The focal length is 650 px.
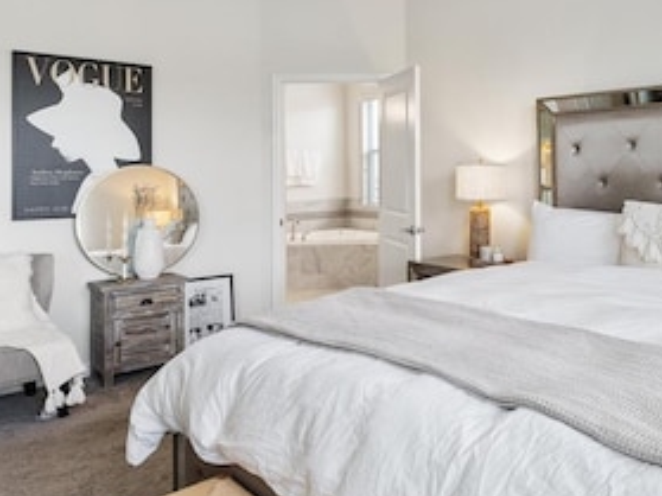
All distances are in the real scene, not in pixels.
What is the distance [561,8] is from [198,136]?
107 inches

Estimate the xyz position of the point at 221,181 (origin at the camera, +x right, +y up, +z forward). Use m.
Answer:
(-0.74, 0.51, 5.05)

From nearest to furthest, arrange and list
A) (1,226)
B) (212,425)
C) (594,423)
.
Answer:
(594,423) → (212,425) → (1,226)

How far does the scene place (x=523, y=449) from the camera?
1213 mm

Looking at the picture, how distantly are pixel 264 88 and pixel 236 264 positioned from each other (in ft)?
4.35

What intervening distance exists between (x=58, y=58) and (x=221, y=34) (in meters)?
1.07

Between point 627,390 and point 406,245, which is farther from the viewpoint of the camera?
point 406,245

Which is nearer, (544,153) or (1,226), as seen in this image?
(544,153)

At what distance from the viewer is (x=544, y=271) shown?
2783mm

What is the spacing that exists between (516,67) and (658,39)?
40.6 inches

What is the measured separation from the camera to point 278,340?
2.10 m

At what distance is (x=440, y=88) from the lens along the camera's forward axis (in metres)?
4.59

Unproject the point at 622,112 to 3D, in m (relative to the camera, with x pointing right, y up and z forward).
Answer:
(1.54, 0.71, 3.15)

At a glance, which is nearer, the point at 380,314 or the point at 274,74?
the point at 380,314

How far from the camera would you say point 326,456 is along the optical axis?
5.22 ft

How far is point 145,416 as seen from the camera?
233 centimetres

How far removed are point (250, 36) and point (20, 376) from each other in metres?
2.67

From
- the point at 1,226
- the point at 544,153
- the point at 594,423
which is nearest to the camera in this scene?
the point at 594,423

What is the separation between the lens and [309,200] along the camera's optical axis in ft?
27.9

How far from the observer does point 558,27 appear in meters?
3.59

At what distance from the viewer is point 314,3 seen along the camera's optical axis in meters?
4.89

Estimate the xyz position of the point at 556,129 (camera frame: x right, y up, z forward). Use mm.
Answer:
(1317, 689, 3570)

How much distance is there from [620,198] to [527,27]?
1319mm
